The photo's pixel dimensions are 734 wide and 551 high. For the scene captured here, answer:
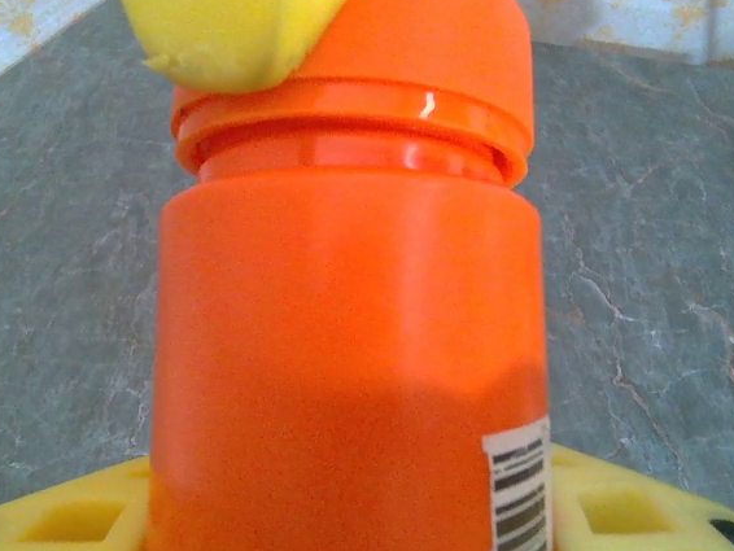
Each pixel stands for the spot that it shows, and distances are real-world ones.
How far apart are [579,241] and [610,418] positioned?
129 millimetres

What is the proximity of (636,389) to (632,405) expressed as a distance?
0.011 m

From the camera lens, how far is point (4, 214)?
1.177 ft

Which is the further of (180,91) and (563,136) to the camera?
(563,136)

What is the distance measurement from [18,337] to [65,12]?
1.386 feet

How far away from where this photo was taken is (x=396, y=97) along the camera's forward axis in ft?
0.178

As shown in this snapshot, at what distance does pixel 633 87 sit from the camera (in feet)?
1.581

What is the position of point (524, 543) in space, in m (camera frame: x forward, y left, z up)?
(0.054, -0.017, -0.028)

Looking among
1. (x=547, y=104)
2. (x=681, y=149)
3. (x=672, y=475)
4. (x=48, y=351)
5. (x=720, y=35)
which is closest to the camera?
(x=672, y=475)

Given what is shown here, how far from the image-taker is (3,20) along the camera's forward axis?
474 millimetres

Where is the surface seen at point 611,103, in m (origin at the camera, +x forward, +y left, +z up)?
(0.466, -0.221, 0.156)

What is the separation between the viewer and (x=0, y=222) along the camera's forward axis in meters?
0.353

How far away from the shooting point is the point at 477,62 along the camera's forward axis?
58mm

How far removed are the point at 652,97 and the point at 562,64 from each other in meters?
0.090

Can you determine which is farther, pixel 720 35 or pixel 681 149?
pixel 720 35

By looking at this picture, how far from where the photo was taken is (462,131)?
0.189 feet

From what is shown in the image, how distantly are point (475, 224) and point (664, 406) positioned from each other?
0.282 m

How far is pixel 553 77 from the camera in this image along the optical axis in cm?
49.2

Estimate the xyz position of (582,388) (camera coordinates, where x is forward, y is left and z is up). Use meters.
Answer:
(0.286, -0.120, -0.063)

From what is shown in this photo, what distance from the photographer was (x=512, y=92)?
6.3 centimetres

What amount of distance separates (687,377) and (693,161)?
20.9 centimetres

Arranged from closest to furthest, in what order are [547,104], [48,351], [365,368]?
[365,368] < [48,351] < [547,104]

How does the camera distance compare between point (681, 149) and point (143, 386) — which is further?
point (681, 149)
